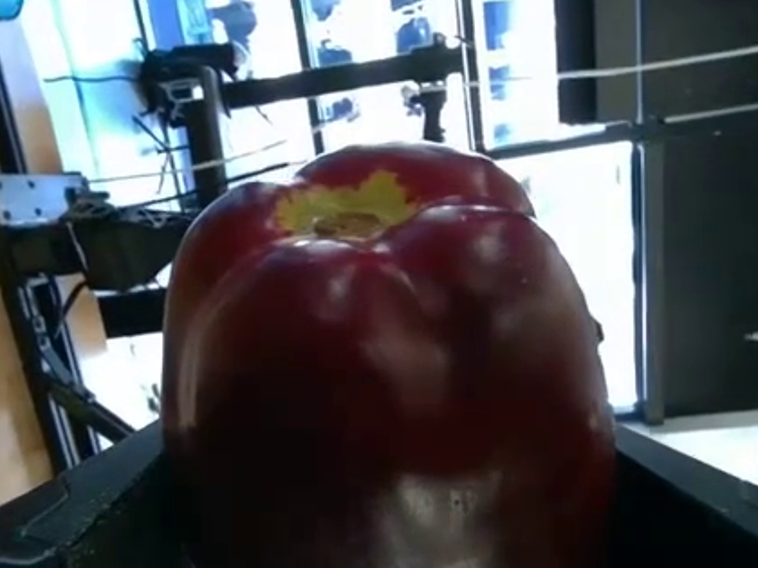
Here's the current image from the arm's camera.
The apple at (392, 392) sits 4.3 cm from the gripper's fingertips.
